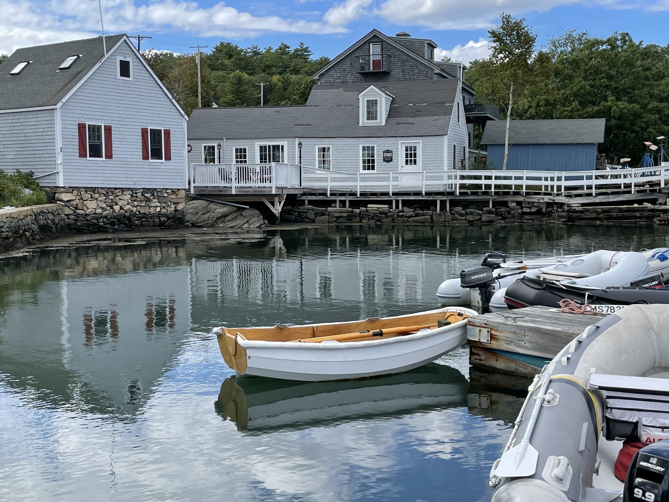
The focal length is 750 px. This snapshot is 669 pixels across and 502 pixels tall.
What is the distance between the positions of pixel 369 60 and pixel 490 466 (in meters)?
37.5

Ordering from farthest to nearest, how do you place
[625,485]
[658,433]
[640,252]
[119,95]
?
[119,95]
[640,252]
[658,433]
[625,485]

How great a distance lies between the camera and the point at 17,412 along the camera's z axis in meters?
7.24

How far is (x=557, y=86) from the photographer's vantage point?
50058mm

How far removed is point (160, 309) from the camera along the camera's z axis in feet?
41.1

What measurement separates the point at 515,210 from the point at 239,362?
2564cm

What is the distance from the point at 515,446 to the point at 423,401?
10.6 ft

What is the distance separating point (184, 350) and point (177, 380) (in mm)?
1428

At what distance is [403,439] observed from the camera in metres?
6.59

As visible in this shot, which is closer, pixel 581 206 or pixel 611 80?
pixel 581 206

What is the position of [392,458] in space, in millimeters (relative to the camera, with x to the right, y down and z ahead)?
(476, 1709, 6141)

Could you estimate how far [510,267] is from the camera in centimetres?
1359

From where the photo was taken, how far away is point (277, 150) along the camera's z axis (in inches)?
1387

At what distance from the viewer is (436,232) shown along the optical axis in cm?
2780

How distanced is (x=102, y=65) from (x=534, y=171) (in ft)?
76.2

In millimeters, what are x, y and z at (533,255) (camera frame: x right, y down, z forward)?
(5307, 122, 20029)

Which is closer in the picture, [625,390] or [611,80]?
[625,390]

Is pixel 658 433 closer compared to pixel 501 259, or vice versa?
pixel 658 433

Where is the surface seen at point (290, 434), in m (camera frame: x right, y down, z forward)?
(-0.40, 1.66, 6.75)

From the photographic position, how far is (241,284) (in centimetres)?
1527

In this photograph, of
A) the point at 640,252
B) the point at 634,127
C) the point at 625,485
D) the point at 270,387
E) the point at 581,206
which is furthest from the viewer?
the point at 634,127

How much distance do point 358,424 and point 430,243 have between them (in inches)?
676

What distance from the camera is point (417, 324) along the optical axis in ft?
29.8
